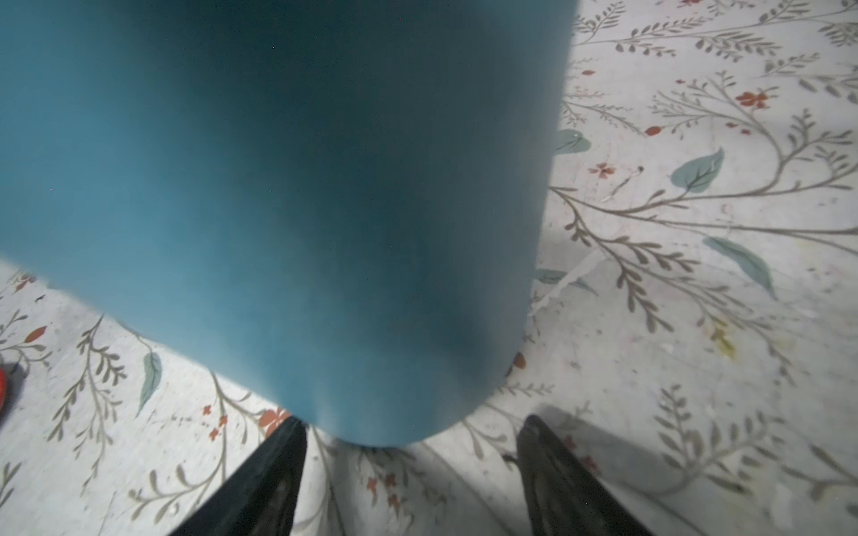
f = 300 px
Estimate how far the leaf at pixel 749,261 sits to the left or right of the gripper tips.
right 12.7 cm
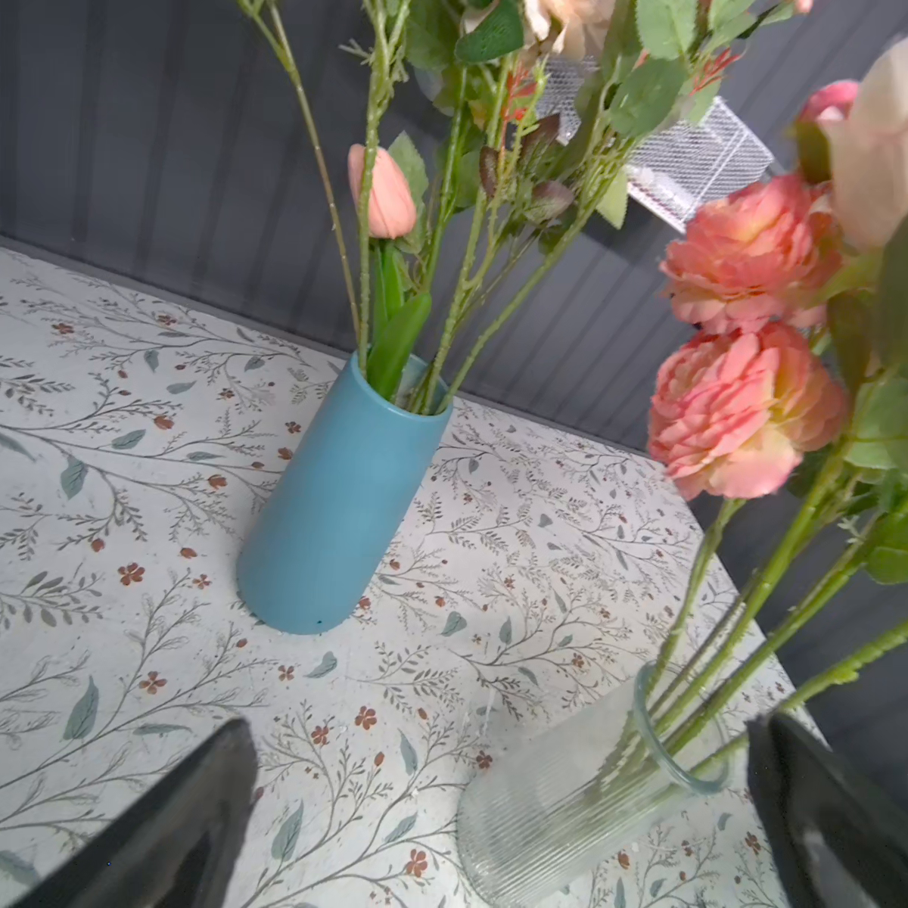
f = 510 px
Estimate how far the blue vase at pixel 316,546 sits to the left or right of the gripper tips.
left 12.5 cm
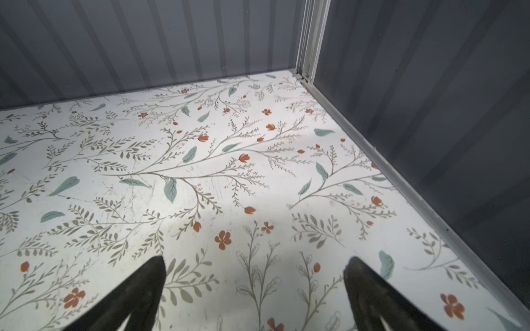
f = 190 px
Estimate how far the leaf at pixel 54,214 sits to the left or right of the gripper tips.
left 21.6 cm
